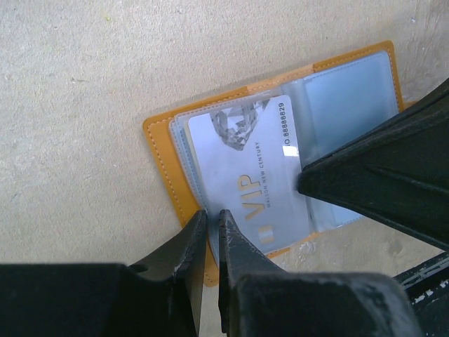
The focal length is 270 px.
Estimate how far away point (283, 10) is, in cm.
15.4
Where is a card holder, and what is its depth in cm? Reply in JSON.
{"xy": [304, 81], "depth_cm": 15.1}
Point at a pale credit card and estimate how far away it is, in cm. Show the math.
Location: (243, 145)
Endpoints: (236, 106), (268, 252)
Size in the image = sqrt((268 - 236)^2 + (252 - 106)^2) = 149 px
Real size: about 8.7 cm
Depth = focal length * real size / size in the image = 270 * 8.7 / 149 = 15.8 cm
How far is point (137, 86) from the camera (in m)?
0.138
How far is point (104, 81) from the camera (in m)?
0.134
